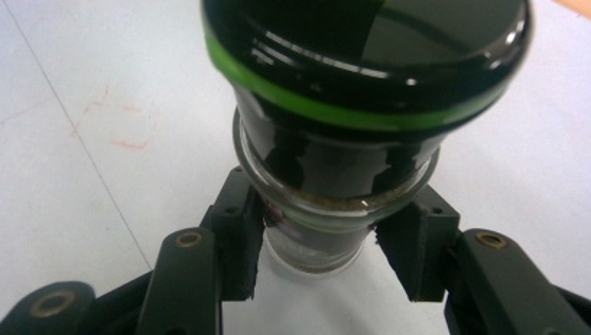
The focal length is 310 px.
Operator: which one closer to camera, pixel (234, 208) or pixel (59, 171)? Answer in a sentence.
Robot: Comparing pixel (234, 208) and pixel (59, 171), the smaller distance from the camera belongs to pixel (234, 208).
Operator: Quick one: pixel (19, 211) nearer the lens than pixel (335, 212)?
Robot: Nope
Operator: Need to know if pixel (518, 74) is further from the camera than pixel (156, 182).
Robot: Yep
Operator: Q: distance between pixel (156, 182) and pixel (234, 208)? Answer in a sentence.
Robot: From pixel (156, 182) to pixel (234, 208) it is 8.8 cm.
